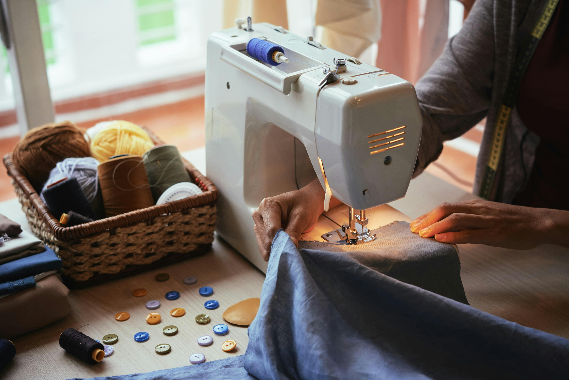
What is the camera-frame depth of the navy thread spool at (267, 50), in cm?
89.2
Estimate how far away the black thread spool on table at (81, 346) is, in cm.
83.0
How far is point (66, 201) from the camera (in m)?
1.005
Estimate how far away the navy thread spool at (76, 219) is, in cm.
97.0
